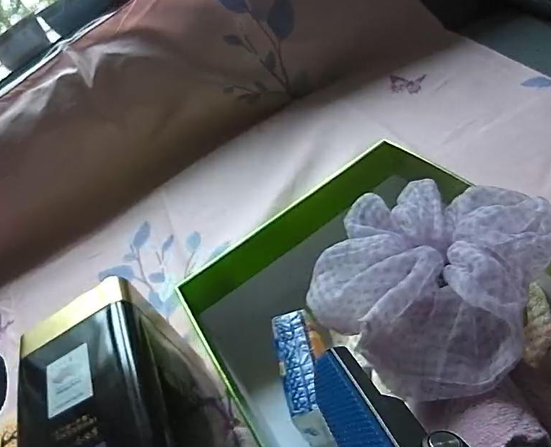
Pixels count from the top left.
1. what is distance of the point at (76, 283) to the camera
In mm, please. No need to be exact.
482 millimeters or so.
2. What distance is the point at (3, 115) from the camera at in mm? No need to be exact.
Roughly 550 millimeters.
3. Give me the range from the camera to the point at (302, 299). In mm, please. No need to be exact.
I'd estimate 348 millimeters.
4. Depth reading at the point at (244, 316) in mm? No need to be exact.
The point at (244, 316) sits about 346 millimeters away.
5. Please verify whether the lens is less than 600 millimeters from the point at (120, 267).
yes
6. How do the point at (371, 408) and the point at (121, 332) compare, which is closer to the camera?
The point at (371, 408), by the look of it.
